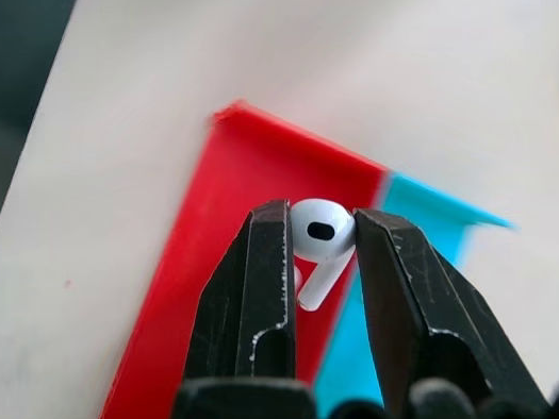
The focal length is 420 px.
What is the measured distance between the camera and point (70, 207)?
0.584 ft

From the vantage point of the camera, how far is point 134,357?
18.5cm

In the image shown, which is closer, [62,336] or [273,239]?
[273,239]

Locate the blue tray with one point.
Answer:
(433, 217)

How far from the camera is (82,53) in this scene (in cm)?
17.5

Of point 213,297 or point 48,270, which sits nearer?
point 213,297

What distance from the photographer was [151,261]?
18.6 centimetres

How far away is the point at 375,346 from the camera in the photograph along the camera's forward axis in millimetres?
79

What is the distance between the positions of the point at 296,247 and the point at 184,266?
0.10 m

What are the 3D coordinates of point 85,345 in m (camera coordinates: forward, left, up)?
(0.183, 0.082, -0.058)

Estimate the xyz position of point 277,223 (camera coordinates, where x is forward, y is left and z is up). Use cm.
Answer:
(8.3, 0.0, -0.3)

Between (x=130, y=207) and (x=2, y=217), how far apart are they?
4.9cm

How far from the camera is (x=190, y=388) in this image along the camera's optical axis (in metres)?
0.05

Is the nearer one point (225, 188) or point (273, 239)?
point (273, 239)

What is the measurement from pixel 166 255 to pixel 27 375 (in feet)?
0.24

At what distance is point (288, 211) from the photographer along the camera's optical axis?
0.309ft

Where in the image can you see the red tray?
[188,289]

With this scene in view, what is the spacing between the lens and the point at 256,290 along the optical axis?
6.6cm
